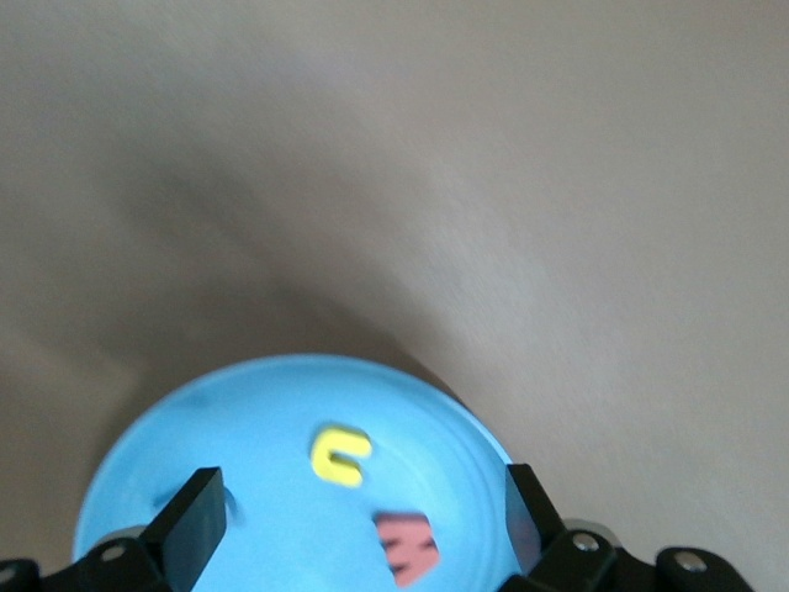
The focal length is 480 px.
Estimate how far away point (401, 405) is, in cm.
20.8
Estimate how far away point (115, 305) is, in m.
0.20
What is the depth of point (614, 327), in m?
0.22
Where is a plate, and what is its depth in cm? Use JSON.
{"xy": [186, 432], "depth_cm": 20.0}
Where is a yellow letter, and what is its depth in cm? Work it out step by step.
Pixel: (323, 455)
Edge pixels: (332, 481), (348, 428)
Span in the image = √((348 − 332)² + (481 − 428)²) = 55 px
Actual span ≈ 2.5 cm
Depth = focal length × actual span ÷ span in the image = 480 × 2.5 ÷ 55 = 21.8 cm
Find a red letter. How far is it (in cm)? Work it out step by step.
Pixel: (407, 545)
Edge pixels: (385, 552), (433, 535)
Span in the image = √((433 − 385)² + (552 − 535)²) = 51 px
Actual span ≈ 2.4 cm
Depth = focal length × actual span ÷ span in the image = 480 × 2.4 ÷ 51 = 22.6 cm
